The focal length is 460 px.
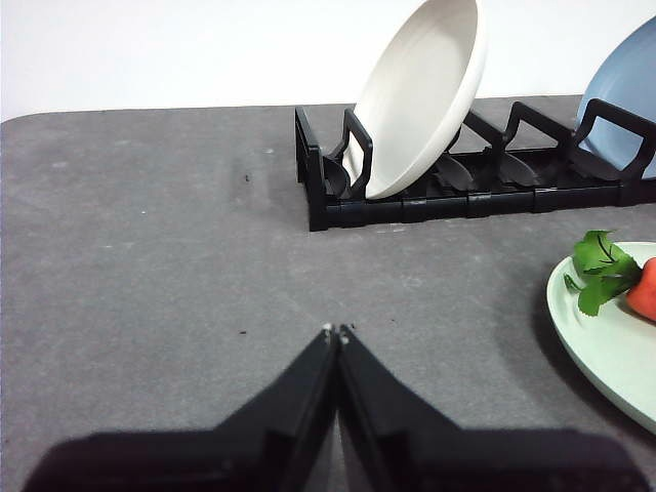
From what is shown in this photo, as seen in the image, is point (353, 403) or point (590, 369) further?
point (590, 369)

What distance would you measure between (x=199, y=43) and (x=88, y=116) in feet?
0.628

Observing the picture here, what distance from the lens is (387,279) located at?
358 mm

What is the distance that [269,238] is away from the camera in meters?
0.407

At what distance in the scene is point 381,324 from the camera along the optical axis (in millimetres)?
315

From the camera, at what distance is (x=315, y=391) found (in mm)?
92

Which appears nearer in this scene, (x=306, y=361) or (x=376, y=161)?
(x=306, y=361)

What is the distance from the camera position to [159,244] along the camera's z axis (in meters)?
0.395

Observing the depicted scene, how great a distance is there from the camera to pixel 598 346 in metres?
0.297

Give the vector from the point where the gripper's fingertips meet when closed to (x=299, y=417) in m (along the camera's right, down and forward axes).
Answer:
(-0.006, 0.003, -0.050)

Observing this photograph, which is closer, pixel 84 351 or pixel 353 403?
pixel 353 403

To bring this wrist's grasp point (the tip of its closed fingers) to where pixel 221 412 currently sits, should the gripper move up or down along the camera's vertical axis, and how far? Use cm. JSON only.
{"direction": "down", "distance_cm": 6.4}

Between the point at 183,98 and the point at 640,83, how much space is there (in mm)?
608

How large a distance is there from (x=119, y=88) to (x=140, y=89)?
0.030 metres

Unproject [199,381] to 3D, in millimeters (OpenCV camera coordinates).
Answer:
(-79, 79, 272)

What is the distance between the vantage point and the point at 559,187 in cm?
45.3

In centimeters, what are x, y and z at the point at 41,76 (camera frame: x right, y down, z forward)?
(-42.4, -24.6, 67.2)

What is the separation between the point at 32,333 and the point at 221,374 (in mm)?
133

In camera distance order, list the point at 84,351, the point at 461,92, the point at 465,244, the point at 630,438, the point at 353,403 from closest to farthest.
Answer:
the point at 353,403 < the point at 630,438 < the point at 84,351 < the point at 461,92 < the point at 465,244

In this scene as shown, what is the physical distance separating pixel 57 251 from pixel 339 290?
23.5 centimetres

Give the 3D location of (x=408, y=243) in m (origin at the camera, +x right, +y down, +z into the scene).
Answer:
(0.063, -0.003, 0.402)

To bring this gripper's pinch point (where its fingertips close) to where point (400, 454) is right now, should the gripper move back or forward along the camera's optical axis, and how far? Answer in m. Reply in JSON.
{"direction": "back", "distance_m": 0.073}

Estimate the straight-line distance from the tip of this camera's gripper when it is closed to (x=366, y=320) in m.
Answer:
0.189

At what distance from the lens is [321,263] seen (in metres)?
0.375

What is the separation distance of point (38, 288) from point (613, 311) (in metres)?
0.411

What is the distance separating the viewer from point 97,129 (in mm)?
630

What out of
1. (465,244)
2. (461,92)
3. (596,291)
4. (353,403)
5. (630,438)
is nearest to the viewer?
(353,403)
